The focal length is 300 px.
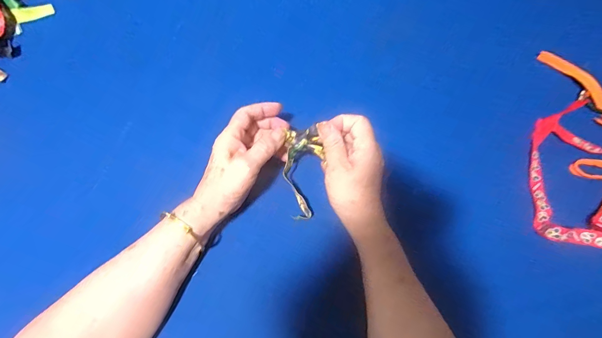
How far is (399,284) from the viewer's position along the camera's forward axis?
1.017 feet

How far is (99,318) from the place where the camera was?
29.3 centimetres

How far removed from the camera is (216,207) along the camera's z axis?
331mm

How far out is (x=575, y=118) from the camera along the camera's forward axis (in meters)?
0.47

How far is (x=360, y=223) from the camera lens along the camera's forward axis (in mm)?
322

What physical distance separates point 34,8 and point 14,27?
1.82 inches

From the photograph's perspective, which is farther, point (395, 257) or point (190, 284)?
point (190, 284)

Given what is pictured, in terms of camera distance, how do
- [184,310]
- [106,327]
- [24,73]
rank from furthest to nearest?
[24,73], [184,310], [106,327]

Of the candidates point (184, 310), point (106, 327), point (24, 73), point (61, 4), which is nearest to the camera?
point (106, 327)

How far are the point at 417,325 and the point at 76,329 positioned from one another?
33.0 cm

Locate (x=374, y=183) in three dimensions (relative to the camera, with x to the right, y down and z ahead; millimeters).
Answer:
(80, 16, 323)

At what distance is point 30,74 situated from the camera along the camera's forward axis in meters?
0.46

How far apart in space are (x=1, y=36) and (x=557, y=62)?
879 millimetres

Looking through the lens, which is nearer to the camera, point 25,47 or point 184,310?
point 184,310

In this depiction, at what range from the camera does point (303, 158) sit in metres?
0.43

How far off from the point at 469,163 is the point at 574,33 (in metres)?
0.28

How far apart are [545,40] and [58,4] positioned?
0.83 meters

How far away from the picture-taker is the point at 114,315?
11.73 inches

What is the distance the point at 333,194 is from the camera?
0.33 metres

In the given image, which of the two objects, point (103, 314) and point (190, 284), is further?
point (190, 284)

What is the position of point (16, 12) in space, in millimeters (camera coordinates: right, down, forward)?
(-449, -248, 470)

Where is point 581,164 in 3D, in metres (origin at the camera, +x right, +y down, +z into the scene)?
(0.402, -0.006, 0.428)

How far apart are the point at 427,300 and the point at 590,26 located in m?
0.58
